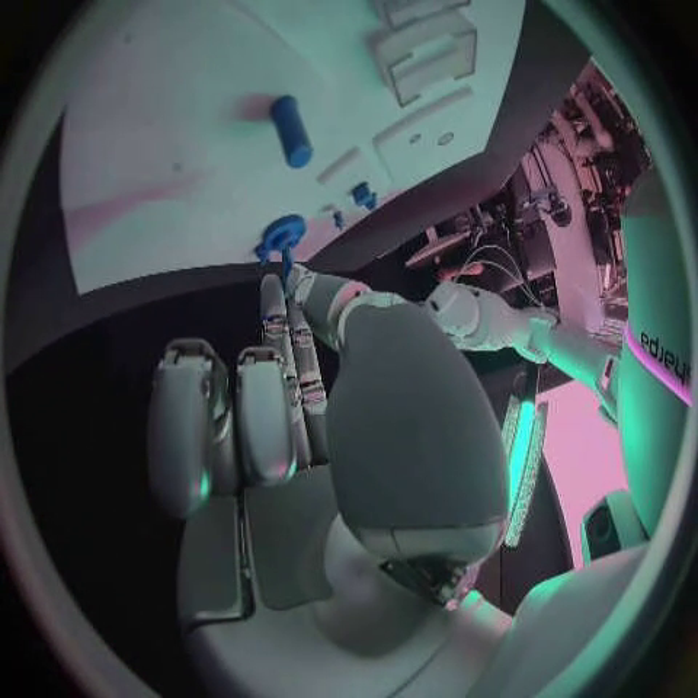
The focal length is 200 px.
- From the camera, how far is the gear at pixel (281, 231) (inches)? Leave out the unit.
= 9.3
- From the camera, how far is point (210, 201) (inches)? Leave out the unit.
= 5.0
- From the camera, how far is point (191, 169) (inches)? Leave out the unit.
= 3.5
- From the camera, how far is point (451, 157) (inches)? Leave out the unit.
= 8.6
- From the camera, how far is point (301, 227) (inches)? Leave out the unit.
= 9.9
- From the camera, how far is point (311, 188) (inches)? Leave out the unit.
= 7.6
